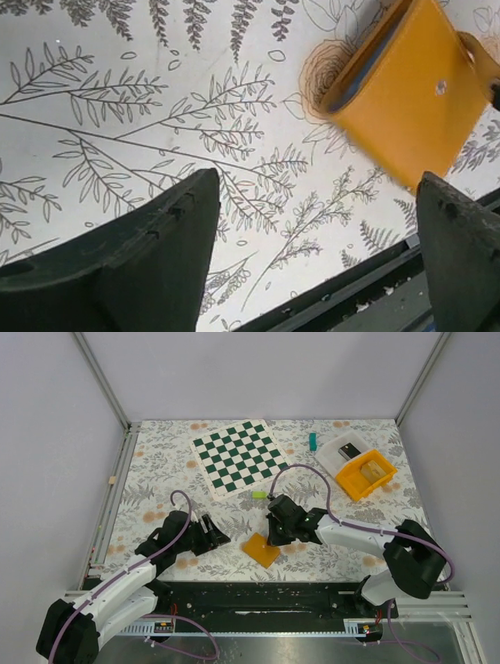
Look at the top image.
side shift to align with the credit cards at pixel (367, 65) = Right: 2.3 cm
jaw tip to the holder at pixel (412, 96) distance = 11.1 cm
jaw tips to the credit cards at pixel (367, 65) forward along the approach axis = 8.4 cm
